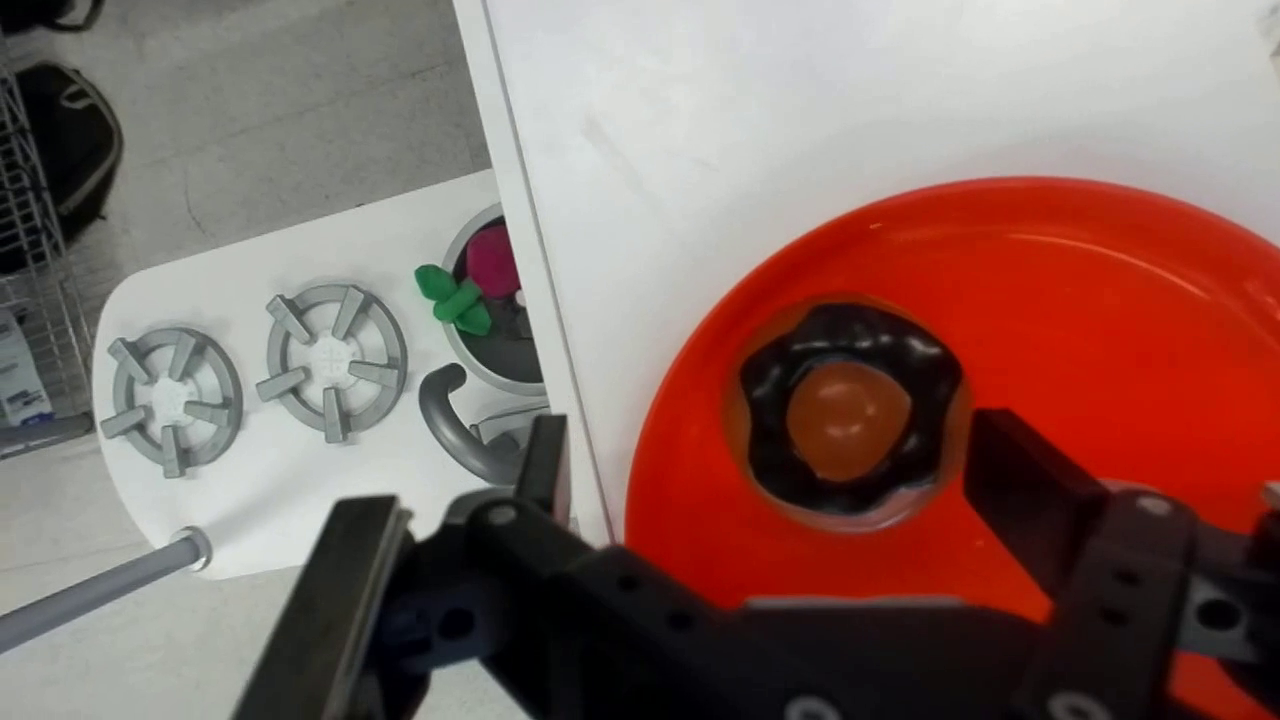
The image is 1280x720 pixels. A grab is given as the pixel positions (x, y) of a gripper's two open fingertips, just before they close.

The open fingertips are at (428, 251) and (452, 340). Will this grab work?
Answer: Yes

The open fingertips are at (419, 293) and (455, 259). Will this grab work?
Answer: Yes

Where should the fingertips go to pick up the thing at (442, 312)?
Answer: [[424, 245], [461, 344]]

